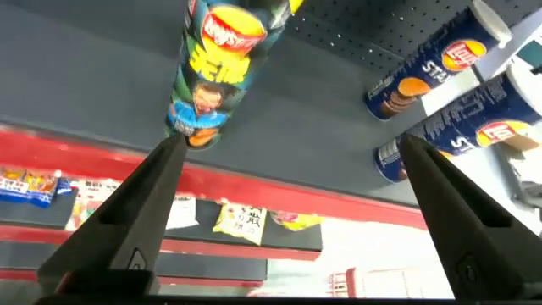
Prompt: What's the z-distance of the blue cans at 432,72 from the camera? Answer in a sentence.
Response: Looking through the camera, the blue cans at 432,72 are about 42.3 cm away.

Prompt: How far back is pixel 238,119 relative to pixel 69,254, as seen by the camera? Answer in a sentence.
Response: The extra depth of pixel 238,119 over pixel 69,254 is 29.5 cm.

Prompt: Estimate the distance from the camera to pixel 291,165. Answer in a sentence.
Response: By my estimate, pixel 291,165 is 36.6 cm from the camera.

